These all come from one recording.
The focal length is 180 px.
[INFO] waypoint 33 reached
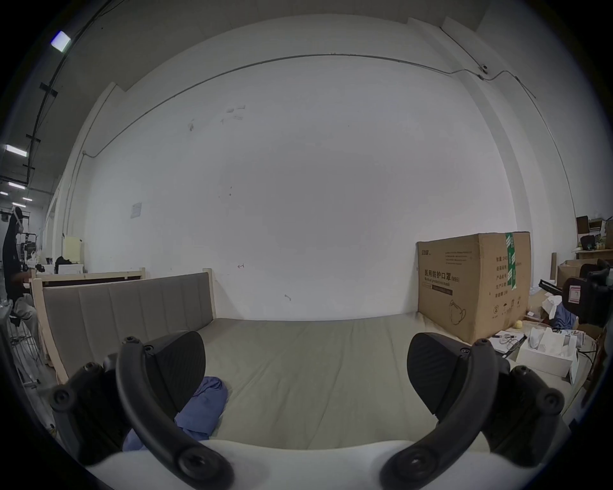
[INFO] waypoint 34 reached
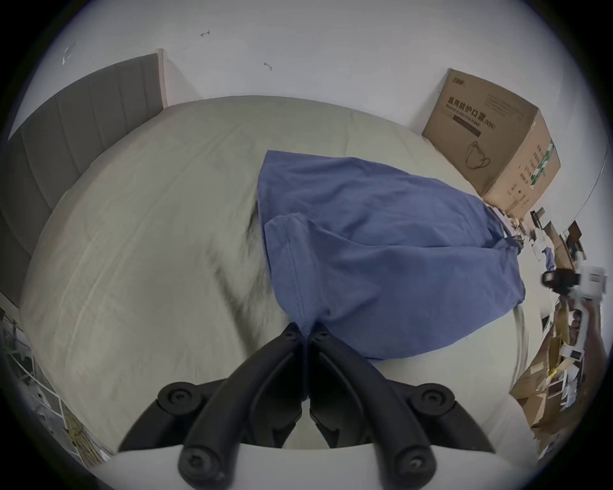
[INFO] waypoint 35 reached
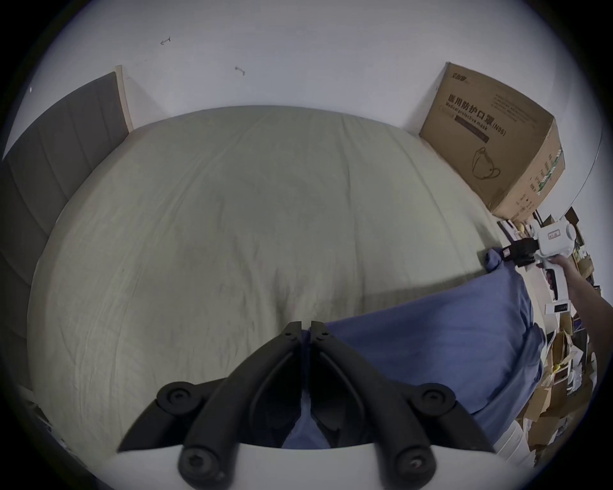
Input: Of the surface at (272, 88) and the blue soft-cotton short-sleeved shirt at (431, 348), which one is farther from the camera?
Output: surface at (272, 88)
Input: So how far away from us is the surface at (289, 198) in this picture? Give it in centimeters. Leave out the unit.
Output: 27
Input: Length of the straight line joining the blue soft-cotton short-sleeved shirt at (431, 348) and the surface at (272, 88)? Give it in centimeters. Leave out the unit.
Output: 91
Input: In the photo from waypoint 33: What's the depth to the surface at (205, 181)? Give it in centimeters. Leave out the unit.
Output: 130
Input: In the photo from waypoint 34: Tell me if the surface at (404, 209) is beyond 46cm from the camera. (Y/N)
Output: N.
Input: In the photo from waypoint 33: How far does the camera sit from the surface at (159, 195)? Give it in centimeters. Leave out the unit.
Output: 134
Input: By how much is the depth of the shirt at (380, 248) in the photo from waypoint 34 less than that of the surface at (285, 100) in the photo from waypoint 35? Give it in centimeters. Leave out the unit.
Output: 42
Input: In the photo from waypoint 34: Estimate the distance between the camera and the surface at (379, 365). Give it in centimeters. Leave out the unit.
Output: 14
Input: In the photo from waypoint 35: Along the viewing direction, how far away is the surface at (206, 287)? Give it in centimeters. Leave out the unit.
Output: 17
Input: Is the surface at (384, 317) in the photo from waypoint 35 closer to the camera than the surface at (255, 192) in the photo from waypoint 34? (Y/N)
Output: Y.
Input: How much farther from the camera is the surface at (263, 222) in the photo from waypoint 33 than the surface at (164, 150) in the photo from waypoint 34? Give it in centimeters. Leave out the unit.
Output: 95
